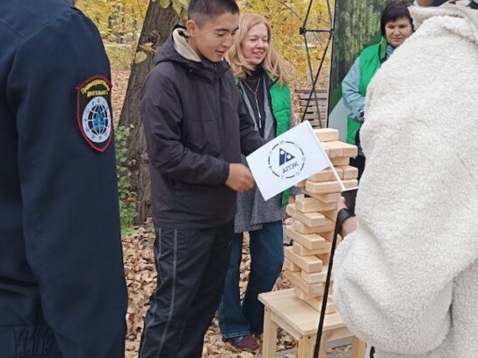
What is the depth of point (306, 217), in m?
2.914
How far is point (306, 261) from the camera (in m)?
2.943
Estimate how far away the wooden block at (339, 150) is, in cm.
273.4
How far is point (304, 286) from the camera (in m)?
2.961
